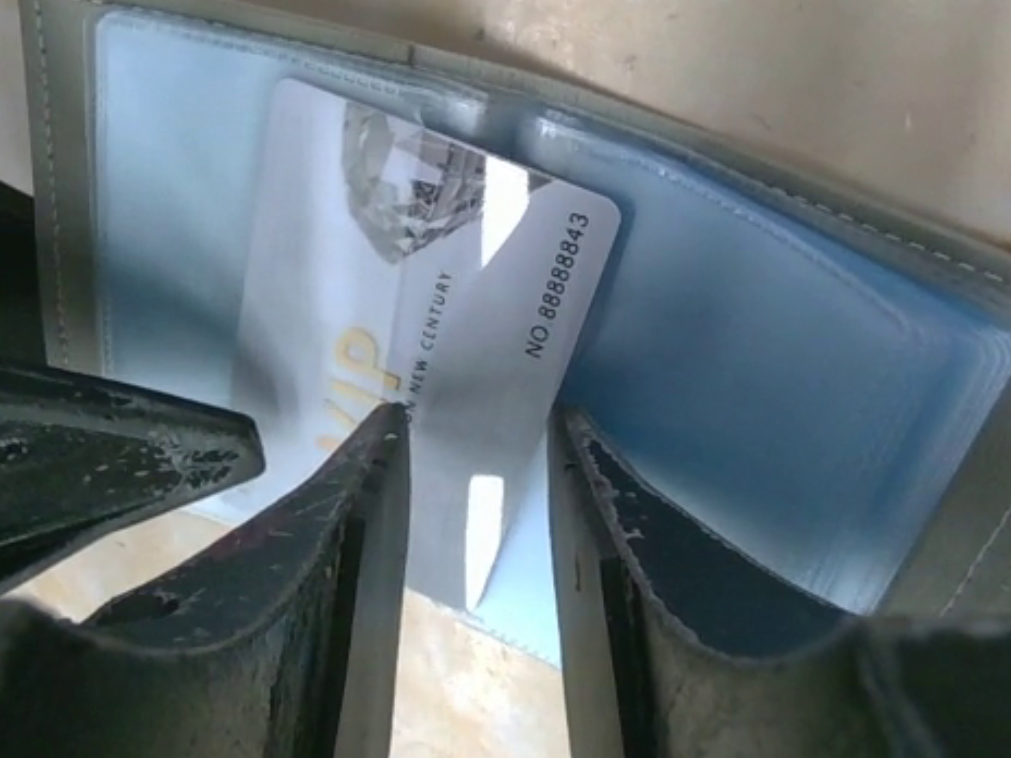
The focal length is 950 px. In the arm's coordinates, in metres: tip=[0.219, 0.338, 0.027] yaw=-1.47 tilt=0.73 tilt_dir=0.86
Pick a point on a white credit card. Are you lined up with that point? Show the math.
White credit card: pixel (425, 247)
Going straight down, the gripper lands at: (481, 420)
Gap right in the image ≈ -0.007 m
Gap up in the image ≈ 0.028 m
Image right, in the arm's axes = (cos(yaw), sin(yaw)) = (cos(-1.47), sin(-1.47)) = (0.101, -0.995)
Image up, in the arm's axes = (-sin(yaw), cos(yaw)) = (0.995, 0.101)
Move = gap right × image right + gap up × image up = -0.007 × (0.101, -0.995) + 0.028 × (0.995, 0.101) = (0.027, 0.010) m
New position = tip + move = (0.219, 0.338) + (0.027, 0.010) = (0.246, 0.348) m
Length of the move = √(0.027² + 0.010²) = 0.029 m
Lined up (within 0.02 m)? 0.029 ≥ 0.02, so no
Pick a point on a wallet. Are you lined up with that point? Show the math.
Wallet: pixel (848, 377)
Going straight down, the gripper lands at: (481, 420)
Gap right in the image ≈ 0.053 m
Gap up in the image ≈ 0.019 m
Image right, in the arm's axes = (cos(yaw), sin(yaw)) = (cos(-1.47), sin(-1.47)) = (0.101, -0.995)
Image up, in the arm's axes = (-sin(yaw), cos(yaw)) = (0.995, 0.101)
Move = gap right × image right + gap up × image up = 0.053 × (0.101, -0.995) + 0.019 × (0.995, 0.101) = (0.024, -0.051) m
New position = tip + move = (0.219, 0.338) + (0.024, -0.051) = (0.243, 0.287) m
Length of the move = √(0.024² + (-0.051)²) = 0.056 m
Lined up (within 0.02 m)? 0.056 ≥ 0.02, so no
